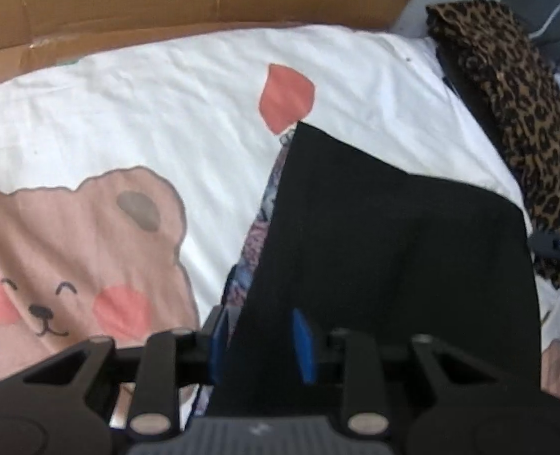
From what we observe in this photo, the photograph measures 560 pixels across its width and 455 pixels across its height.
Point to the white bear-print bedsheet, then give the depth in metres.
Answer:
(73, 134), 0.249 metres

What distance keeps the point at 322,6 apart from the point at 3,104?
0.349m

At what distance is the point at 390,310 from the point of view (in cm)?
23.6

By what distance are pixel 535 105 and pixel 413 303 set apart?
0.275 meters

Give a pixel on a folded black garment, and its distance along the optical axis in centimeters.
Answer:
(388,254), 24.9 centimeters

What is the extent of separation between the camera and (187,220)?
24.6 cm

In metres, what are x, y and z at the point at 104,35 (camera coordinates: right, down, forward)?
(-0.181, -0.203, 0.324)

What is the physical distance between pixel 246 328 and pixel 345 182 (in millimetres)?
123

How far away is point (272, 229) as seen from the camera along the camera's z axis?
0.760 feet

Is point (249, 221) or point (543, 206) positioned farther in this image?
point (543, 206)

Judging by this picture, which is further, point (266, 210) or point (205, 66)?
point (205, 66)

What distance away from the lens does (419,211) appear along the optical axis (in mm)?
271

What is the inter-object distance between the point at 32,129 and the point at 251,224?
0.190 m

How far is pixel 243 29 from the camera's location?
0.346 meters

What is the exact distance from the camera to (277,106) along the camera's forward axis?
313mm

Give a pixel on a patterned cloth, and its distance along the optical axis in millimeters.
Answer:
(264, 224), 241 millimeters

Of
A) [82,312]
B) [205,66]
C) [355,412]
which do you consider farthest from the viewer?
[205,66]

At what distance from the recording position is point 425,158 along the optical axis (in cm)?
33.4

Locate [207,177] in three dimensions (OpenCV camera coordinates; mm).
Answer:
(-52, -36, 264)

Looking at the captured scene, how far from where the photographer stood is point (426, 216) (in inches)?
10.69
